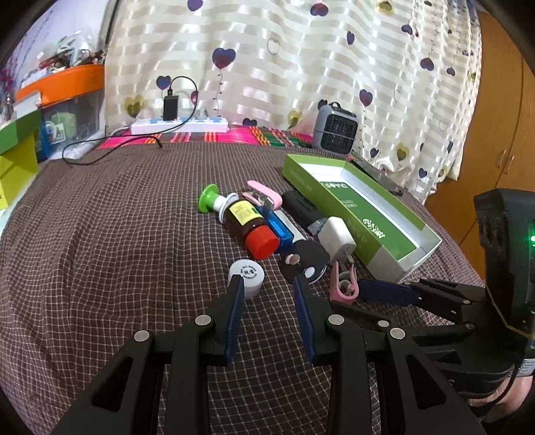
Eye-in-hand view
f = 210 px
> Compare the depth of the green box at 394,240 and the power strip; which is closer to the camera?
green box
> Quick one: depth of the grey heater? I need it in cm. A rough figure will do. Number only.
45
